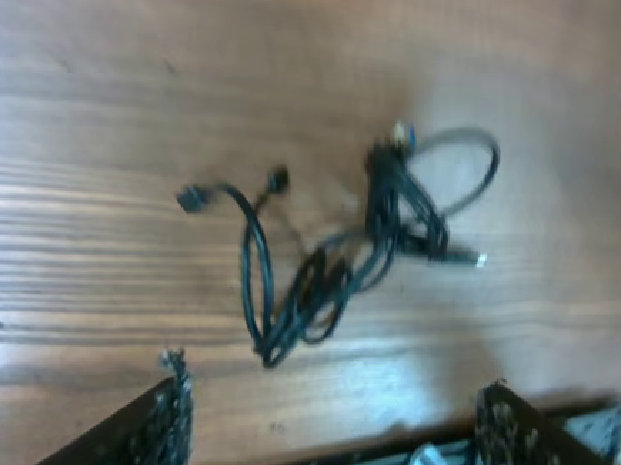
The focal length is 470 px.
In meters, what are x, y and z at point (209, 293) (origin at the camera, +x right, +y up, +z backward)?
(-0.070, -0.043, -0.329)

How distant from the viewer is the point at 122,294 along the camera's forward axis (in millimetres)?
309

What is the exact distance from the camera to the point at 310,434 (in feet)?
1.253

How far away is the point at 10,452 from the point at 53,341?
79mm

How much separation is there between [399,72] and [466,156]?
0.092m

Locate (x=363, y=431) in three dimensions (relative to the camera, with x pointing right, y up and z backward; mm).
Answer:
(47, -175, -401)

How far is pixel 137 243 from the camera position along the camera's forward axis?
30.6 cm

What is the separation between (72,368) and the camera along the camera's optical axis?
307 millimetres

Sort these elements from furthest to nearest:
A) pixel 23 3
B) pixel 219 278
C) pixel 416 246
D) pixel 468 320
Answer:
pixel 468 320
pixel 416 246
pixel 219 278
pixel 23 3

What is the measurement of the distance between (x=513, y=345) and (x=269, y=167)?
0.998 feet

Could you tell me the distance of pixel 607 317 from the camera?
0.490 metres

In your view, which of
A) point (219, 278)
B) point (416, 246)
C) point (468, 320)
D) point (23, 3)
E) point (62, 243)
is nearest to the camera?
point (23, 3)

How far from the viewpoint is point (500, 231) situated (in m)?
0.411

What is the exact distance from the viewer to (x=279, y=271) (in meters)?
0.343

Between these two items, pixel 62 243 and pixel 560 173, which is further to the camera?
pixel 560 173

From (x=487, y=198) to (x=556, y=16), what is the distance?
0.549ft

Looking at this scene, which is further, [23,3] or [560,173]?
[560,173]

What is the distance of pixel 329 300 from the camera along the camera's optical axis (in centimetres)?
35.3

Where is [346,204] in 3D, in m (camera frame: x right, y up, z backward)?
(0.028, 0.021, -0.352)

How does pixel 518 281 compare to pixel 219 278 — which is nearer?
pixel 219 278

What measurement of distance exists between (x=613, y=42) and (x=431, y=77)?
0.206m

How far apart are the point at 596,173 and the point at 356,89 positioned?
0.899ft

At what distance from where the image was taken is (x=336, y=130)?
33.7 cm
